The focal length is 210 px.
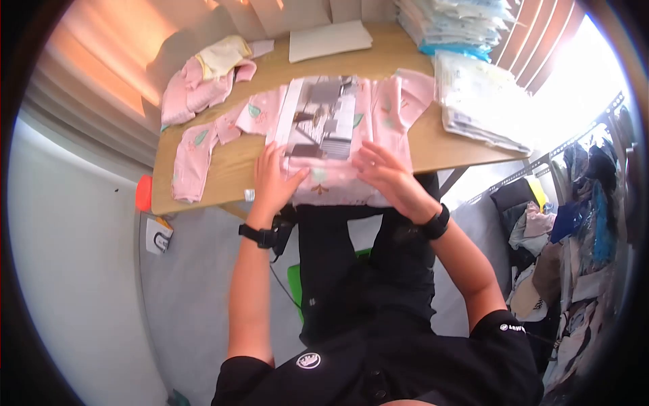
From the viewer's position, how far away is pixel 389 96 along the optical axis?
44.3 cm

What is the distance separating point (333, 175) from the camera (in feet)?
1.379

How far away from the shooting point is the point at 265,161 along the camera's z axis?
418 millimetres

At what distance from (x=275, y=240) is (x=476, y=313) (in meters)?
0.409

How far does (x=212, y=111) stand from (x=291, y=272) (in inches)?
24.21

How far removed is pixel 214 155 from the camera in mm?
495

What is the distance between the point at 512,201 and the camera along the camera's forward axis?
0.864 metres

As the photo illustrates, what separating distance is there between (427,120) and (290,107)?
0.332 m

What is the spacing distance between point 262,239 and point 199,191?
0.255 m

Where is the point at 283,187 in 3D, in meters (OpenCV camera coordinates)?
(-0.085, -0.015, 0.397)

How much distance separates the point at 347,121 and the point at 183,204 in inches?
19.03

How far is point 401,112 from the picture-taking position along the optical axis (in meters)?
0.440

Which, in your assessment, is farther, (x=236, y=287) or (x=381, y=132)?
(x=381, y=132)

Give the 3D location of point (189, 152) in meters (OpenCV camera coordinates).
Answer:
(-0.412, -0.128, 0.512)

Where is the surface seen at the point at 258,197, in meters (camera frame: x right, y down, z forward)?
(-0.133, 0.004, 0.383)

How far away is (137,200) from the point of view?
1.497 meters

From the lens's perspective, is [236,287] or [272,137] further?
[272,137]

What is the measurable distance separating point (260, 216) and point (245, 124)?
0.878ft

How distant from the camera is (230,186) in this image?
0.454 meters

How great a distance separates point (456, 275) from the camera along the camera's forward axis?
0.312 meters
